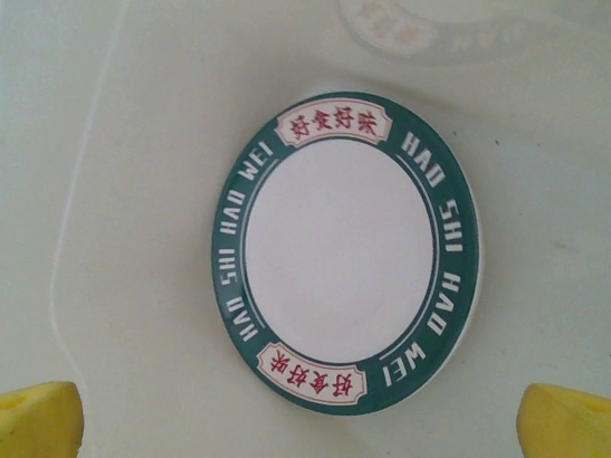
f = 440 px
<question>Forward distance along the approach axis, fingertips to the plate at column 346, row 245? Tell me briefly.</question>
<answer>Estimated 14.8 cm.</answer>
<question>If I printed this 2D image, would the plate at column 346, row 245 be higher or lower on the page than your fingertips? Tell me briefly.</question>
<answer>The plate at column 346, row 245 is higher in the 2D image.</answer>
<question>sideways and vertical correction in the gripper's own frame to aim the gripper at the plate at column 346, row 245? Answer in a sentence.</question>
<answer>Move 2.5 cm right and 3.5 cm down.</answer>
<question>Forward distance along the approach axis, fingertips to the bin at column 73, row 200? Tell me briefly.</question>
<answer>Estimated 14.9 cm.</answer>
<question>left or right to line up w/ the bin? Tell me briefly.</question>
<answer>My answer: left.</answer>
